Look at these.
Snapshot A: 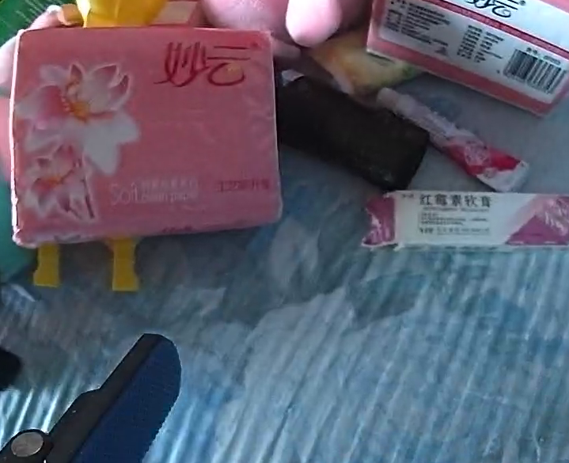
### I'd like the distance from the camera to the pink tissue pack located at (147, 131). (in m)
0.195

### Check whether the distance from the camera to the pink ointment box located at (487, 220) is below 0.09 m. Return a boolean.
False

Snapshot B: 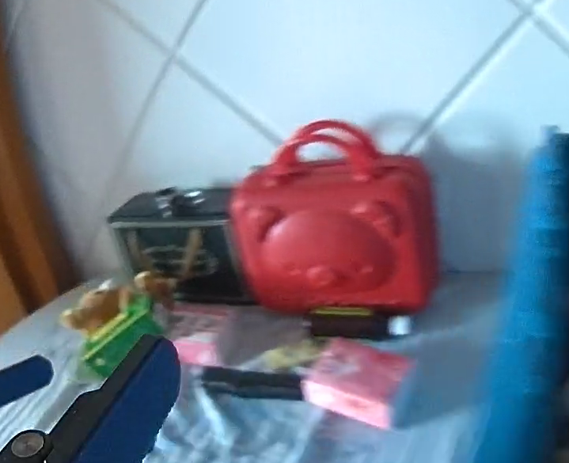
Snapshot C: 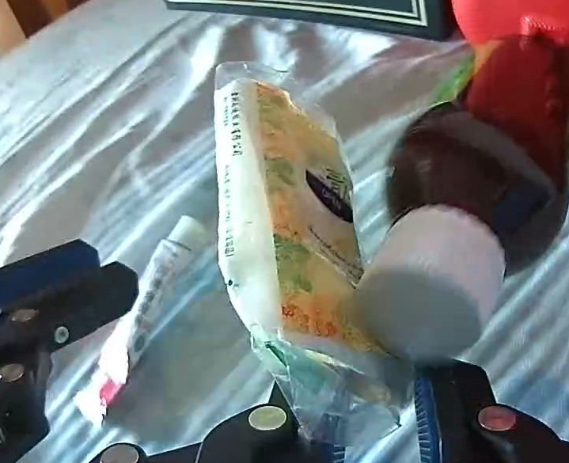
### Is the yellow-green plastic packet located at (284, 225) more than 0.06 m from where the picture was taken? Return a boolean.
True

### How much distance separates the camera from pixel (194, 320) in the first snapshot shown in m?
0.224

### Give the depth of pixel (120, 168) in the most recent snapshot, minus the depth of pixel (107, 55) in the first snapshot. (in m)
0.103

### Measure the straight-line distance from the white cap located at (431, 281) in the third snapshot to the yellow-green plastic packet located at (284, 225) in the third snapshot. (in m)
0.032

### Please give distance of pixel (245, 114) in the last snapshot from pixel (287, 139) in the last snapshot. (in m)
0.012

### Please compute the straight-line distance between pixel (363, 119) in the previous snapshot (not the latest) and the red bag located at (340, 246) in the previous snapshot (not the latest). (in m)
0.217

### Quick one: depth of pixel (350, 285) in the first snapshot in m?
0.221

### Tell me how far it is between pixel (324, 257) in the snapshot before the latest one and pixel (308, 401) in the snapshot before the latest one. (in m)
0.201

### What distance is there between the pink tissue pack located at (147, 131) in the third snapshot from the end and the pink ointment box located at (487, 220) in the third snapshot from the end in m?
0.154

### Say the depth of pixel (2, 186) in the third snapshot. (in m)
0.332

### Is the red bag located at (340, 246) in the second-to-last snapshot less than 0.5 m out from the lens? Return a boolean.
False

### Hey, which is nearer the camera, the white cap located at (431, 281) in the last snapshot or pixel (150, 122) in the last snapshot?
white cap located at (431, 281) in the last snapshot

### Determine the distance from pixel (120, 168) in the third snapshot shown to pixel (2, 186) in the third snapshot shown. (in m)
0.125

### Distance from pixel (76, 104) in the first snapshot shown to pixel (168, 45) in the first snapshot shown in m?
0.046

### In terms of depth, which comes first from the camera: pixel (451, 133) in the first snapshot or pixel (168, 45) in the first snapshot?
pixel (168, 45) in the first snapshot

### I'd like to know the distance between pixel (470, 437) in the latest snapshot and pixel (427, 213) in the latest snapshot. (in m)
0.048

